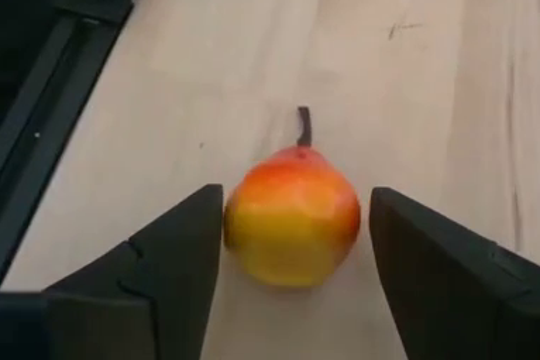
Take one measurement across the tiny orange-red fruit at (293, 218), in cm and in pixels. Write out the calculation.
Real size ~ 2.9 cm
Edge pixels: (250, 272), (333, 169)
Size in the image = sqrt((333 - 250)**2 + (272 - 169)**2) = 132 px
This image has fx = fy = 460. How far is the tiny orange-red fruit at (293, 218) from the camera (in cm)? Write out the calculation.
Distance = focal length * real size / size in the image = 460 * 2.9 / 132 = 10.1 cm
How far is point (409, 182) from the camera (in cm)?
12.4
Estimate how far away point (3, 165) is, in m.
0.124
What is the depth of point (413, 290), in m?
0.082
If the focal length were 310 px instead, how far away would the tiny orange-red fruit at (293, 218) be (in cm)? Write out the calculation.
Distance = focal length * real size / size in the image = 310 * 2.9 / 132 = 6.8 cm
